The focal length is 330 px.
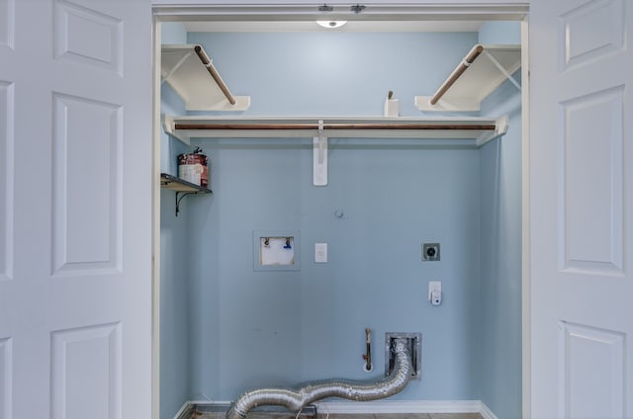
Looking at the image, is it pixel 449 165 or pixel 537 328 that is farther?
pixel 449 165

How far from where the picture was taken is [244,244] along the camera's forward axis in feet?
7.40

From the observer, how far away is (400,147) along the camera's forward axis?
2.27m

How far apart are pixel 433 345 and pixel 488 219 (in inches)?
36.0

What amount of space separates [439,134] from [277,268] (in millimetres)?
1384

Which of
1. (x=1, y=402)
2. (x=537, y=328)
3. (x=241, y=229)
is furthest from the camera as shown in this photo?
(x=241, y=229)

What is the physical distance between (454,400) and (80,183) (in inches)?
97.7

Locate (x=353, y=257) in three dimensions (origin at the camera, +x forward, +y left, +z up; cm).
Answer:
(227, -25, -33)

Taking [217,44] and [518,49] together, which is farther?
[217,44]

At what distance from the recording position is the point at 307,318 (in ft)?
7.40

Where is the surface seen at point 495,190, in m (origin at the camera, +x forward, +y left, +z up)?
(2.08, -1.11, 0.12)

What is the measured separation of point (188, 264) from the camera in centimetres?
222

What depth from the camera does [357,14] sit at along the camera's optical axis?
1249 mm

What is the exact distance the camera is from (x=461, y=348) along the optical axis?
2266mm

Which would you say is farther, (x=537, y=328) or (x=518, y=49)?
(x=518, y=49)

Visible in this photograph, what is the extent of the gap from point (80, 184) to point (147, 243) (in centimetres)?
29

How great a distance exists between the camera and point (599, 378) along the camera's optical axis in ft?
3.40

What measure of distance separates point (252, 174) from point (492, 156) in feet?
5.09

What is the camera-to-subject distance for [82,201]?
1091 mm

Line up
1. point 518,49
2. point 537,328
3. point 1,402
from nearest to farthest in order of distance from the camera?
1. point 1,402
2. point 537,328
3. point 518,49

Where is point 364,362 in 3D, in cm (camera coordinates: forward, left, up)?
(224, -32, -102)

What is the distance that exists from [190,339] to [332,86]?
1.95 meters

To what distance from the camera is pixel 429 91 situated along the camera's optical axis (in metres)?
2.28
